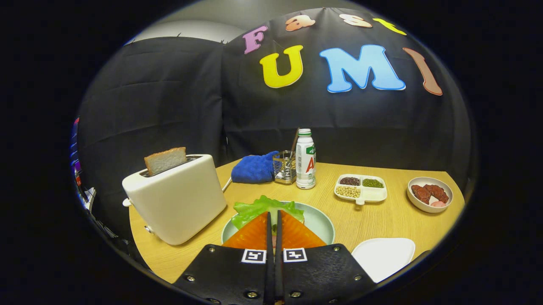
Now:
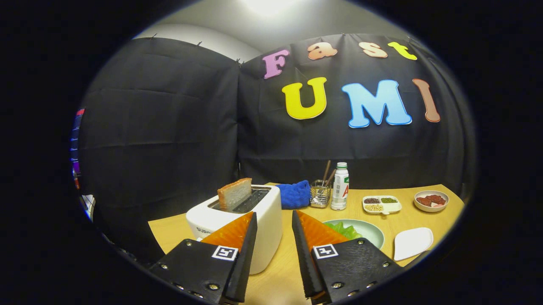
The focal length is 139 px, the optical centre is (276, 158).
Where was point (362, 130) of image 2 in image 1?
[344, 95]
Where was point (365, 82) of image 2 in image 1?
[345, 47]
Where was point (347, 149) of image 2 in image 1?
[327, 116]
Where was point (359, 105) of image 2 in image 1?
[338, 69]
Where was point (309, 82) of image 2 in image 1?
[285, 51]
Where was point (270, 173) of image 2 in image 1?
[251, 145]
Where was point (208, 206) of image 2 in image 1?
[141, 174]
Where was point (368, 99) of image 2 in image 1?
[350, 63]
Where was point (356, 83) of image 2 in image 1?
[335, 48]
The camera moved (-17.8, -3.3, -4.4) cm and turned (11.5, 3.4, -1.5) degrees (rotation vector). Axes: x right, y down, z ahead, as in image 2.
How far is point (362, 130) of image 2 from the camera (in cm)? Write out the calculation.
Same point in image 1: (344, 95)
Lens distortion: too large to triangulate
Depth by eye ≈ 61.1 cm
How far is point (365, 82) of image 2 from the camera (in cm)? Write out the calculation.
Same point in image 1: (345, 47)
Lens distortion: too large to triangulate
Depth by eye ≈ 55.2 cm
